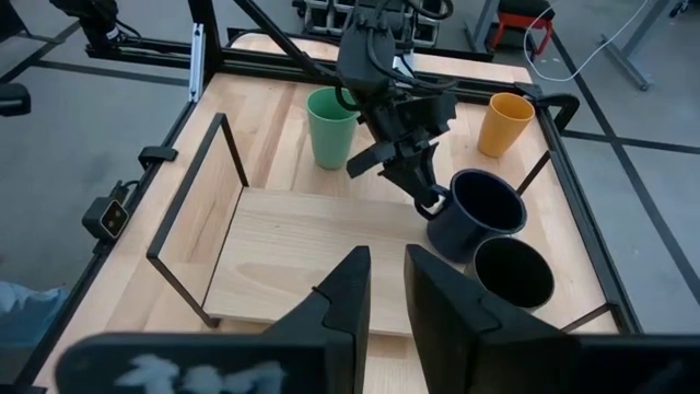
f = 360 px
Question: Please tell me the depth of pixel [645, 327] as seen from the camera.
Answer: 1.38 metres

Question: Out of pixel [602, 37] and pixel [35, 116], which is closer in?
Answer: Pixel [35, 116]

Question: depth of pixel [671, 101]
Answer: 2.43 metres

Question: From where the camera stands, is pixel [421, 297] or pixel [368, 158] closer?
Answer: Pixel [421, 297]

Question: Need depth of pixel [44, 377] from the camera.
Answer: 0.39 metres

